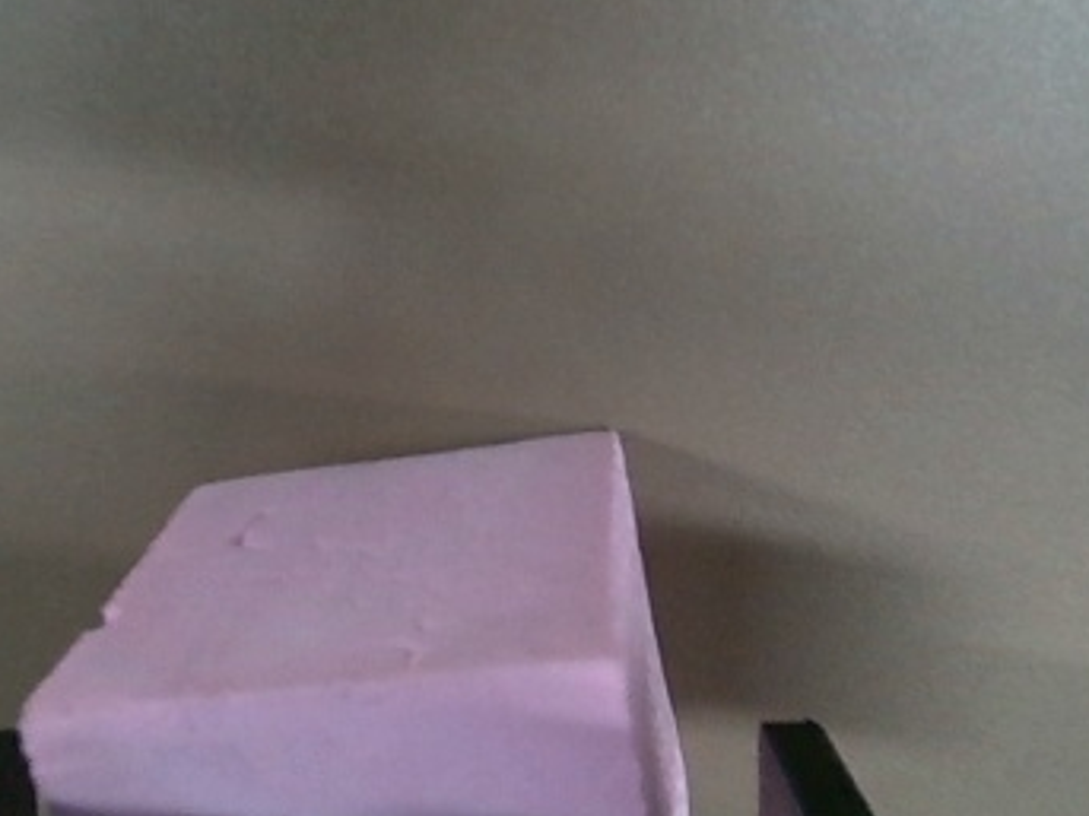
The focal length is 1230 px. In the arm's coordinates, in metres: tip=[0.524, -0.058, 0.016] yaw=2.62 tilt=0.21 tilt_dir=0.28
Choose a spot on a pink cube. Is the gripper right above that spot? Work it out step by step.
Pink cube: at (376, 785)
Spot straight below the gripper: (399, 744)
Gap right in the image ≈ 0.006 m
Gap up in the image ≈ 0.023 m (measured parallel to the ground, though from here the point appears below the landing spot)
Image right, in the arm's axes = (cos(yaw), sin(yaw)) = (cos(2.62), sin(2.62)) = (-0.867, 0.498)
Image up, in the arm's axes = (-sin(yaw), cos(yaw)) = (-0.498, -0.867)
Move = gap right · image right + gap up · image up = 0.006 · (-0.867, 0.498) + 0.023 · (-0.498, -0.867) = (-0.017, -0.017) m
New position = tip + move = (0.524, -0.058) + (-0.017, -0.017) = (0.507, -0.075) m
Distance to move = √((-0.017)² + (-0.017)²) = 0.024 m
Lined up (within 0.02 m)? 0.024 ≥ 0.02, so no
